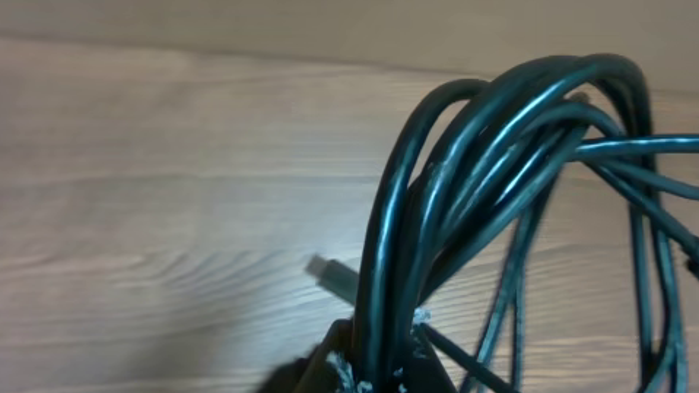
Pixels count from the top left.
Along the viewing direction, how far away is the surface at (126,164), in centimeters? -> Estimated at 53.9 cm.
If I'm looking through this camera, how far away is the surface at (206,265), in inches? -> The surface at (206,265) sits about 20.5 in away.
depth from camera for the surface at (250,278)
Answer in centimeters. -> Maybe 52.6 cm.
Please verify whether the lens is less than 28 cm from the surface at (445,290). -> No
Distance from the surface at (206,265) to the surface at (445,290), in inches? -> roughly 10.7 in
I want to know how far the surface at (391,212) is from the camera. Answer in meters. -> About 0.084 m.
